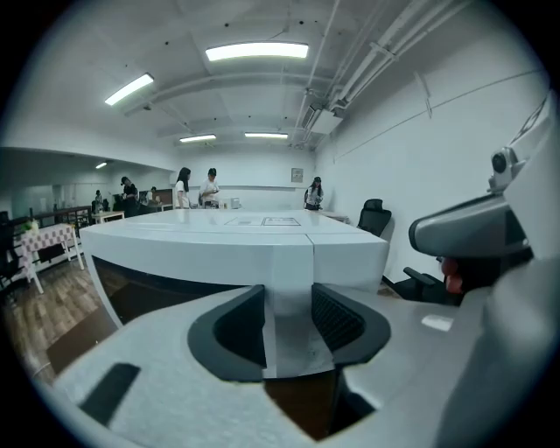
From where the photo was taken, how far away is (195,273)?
9.1 cm

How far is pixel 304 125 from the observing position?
2890mm

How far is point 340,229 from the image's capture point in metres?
0.126

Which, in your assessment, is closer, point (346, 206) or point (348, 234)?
point (348, 234)

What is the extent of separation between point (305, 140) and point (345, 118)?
5.518 ft

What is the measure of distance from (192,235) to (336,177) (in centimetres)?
366.9

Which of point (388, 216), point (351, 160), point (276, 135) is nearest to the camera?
point (388, 216)

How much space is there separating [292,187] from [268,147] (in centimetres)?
182.7

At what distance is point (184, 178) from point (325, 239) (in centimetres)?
269.2

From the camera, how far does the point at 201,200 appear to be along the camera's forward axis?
2.629m

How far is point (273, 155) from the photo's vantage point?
472.2 cm

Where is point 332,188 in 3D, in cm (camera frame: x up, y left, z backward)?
(90.9, -134.4, -346.8)

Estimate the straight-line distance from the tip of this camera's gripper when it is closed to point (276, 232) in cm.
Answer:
4.6

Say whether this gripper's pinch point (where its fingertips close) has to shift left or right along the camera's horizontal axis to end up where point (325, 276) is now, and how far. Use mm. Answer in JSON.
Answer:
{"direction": "right", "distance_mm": 24}

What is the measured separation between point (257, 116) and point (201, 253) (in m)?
4.381

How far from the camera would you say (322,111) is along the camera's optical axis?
218.9 cm

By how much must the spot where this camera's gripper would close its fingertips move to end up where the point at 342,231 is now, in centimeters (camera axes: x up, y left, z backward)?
(4.4, -4.9, -1.2)

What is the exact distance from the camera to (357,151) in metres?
2.301

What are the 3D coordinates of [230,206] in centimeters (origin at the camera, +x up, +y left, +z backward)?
(32.6, 113.2, -266.4)

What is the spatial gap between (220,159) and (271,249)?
5.570 metres

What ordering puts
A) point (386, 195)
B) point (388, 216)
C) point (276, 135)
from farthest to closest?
1. point (276, 135)
2. point (386, 195)
3. point (388, 216)

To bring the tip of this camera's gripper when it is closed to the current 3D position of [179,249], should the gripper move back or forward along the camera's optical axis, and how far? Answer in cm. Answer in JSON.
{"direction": "back", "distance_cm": 2.1}

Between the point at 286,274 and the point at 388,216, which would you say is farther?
the point at 388,216

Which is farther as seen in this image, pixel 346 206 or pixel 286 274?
pixel 346 206

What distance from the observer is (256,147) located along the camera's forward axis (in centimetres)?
458.0

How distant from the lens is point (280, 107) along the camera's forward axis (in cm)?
276.9

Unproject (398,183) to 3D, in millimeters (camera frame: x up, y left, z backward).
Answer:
(514, -1538, -1414)
